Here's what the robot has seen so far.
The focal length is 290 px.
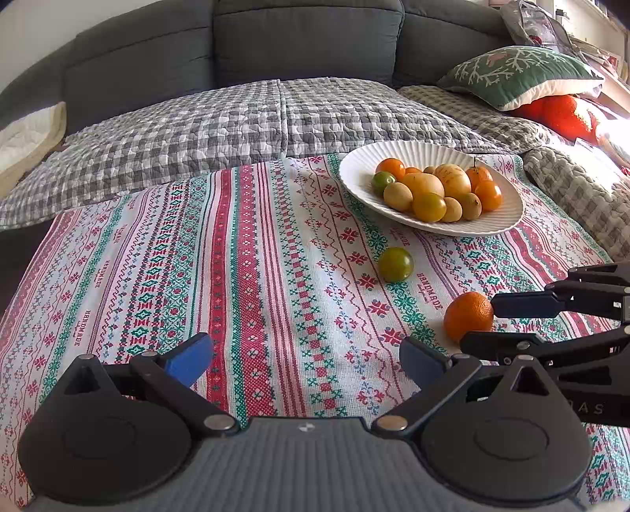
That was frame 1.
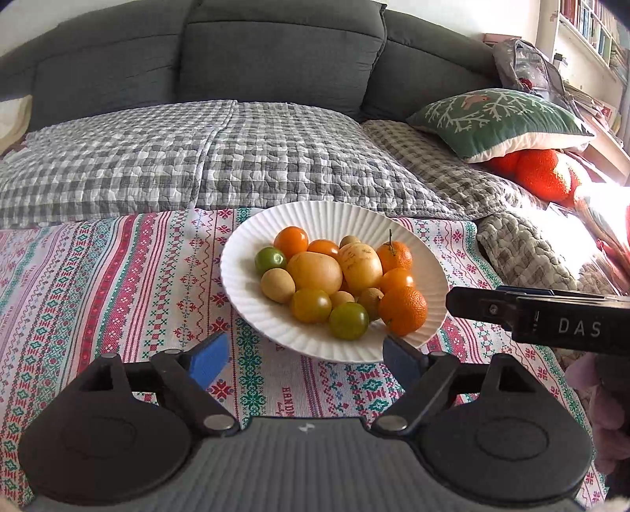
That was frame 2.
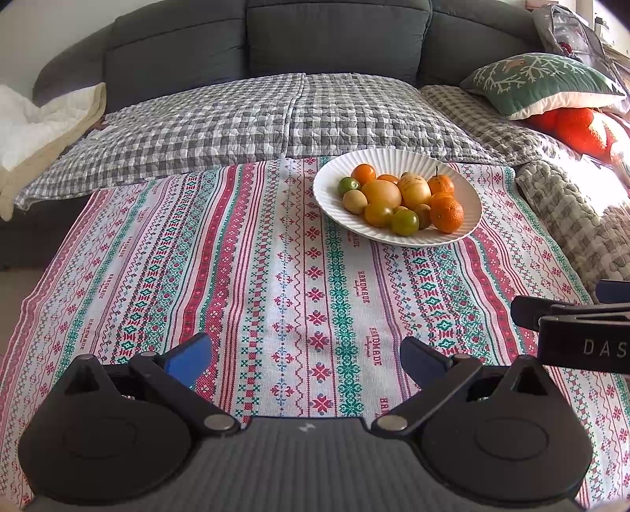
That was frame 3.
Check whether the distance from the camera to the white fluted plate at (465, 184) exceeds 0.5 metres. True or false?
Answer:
False.
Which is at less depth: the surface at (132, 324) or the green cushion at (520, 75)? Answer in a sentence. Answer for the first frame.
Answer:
Between the surface at (132, 324) and the green cushion at (520, 75), the lens is nearest to the surface at (132, 324).
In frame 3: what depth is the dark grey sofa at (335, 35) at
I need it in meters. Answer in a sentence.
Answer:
From the lens, the dark grey sofa at (335, 35) is about 0.677 metres away.
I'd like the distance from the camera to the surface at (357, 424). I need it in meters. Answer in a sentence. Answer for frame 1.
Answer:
The z-distance from the camera to the surface at (357, 424) is 0.062 metres.
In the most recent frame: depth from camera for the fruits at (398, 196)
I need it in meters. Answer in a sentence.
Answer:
Relative to the camera, the fruits at (398, 196) sit at a depth of 0.318 metres.
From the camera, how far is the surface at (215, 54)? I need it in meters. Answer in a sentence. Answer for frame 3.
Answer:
The surface at (215, 54) sits 0.741 metres from the camera.
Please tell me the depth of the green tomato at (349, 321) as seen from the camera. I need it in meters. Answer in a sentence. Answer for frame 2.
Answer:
Measured from the camera, the green tomato at (349, 321) is 0.211 metres away.
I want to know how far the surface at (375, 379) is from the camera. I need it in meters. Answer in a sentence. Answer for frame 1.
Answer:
The camera's distance to the surface at (375, 379) comes out to 0.171 metres.
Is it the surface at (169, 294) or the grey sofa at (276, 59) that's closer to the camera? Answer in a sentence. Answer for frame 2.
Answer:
For the surface at (169, 294) versus the grey sofa at (276, 59), closer to the camera is the surface at (169, 294).
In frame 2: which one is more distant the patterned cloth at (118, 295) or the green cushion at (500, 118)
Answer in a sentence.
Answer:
Of the two, the patterned cloth at (118, 295) and the green cushion at (500, 118), the farther is the green cushion.
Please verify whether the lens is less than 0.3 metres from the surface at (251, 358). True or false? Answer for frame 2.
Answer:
True.
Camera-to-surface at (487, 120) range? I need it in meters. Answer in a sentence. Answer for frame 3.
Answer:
The range from the camera to the surface at (487, 120) is 0.489 metres.
